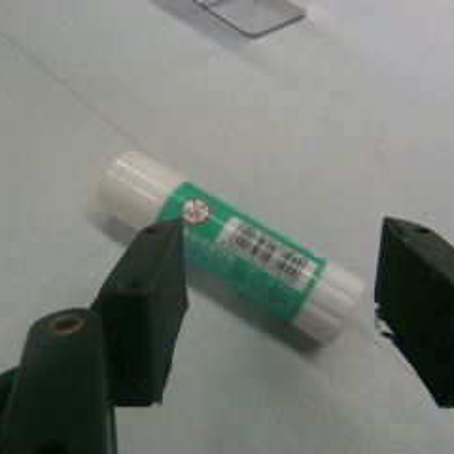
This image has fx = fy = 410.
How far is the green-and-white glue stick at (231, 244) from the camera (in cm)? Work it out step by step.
True size: about 9.7 cm
Edge pixels: (106, 168), (349, 316)
Size in pixels = sqrt((349 - 106)^2 + (316 - 168)^2) = 285 px
Distance from the camera = focal length * true size / size in pixels = 410 * 9.7 / 285 = 14.0 cm
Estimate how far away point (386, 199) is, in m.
0.19
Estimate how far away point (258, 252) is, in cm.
13.4
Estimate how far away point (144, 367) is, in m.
0.07
